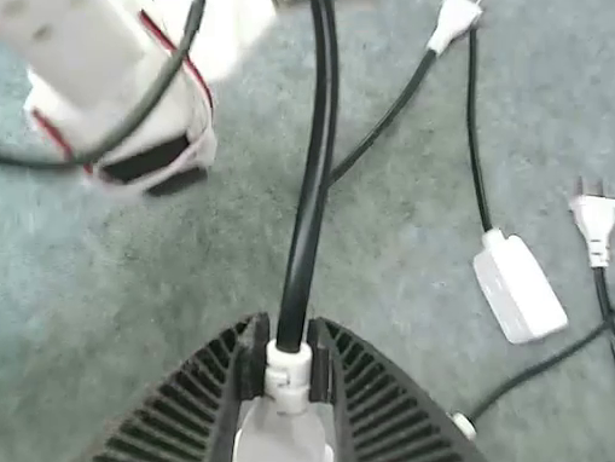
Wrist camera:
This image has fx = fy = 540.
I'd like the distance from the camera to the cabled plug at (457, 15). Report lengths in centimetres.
33.3cm.

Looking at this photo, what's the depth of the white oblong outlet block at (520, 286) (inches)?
10.3in.

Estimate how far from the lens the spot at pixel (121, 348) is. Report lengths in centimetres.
25.8cm.

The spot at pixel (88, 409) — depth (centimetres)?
24.8cm.

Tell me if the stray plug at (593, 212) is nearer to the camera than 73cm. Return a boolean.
True

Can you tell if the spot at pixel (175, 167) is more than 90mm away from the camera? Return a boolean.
True

